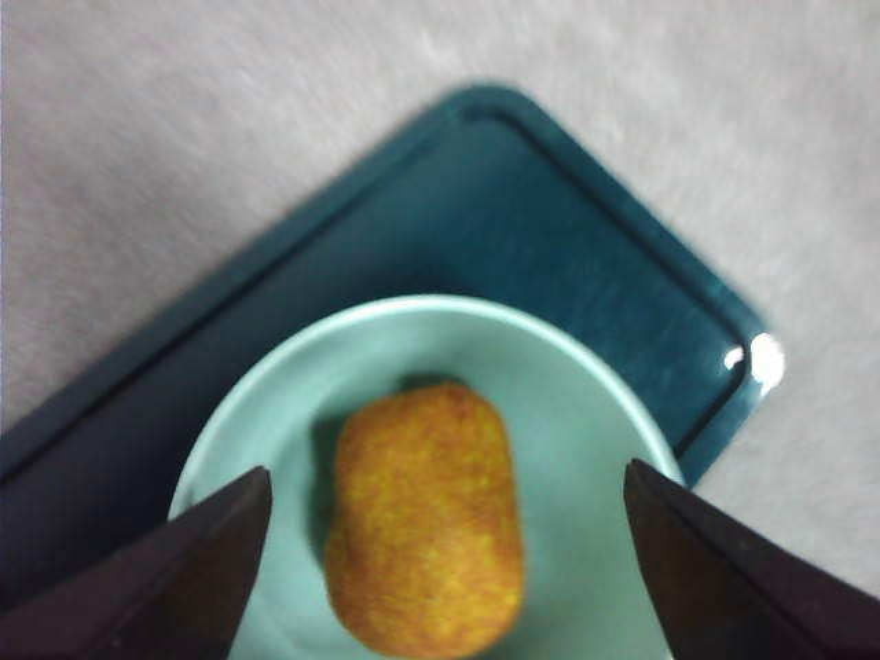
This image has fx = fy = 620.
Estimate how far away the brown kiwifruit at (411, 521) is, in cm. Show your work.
Actual size ≈ 5.2 cm
Endpoints: (331, 525), (518, 518)
Size in pixels = √((518 − 331)² + (525 − 518)²) = 187 px
Depth = focal length × actual size ÷ size in pixels = 620 × 5.2 ÷ 187 = 17.2 cm
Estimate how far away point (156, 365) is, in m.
0.201
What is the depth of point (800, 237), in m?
0.258
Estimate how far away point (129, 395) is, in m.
0.197
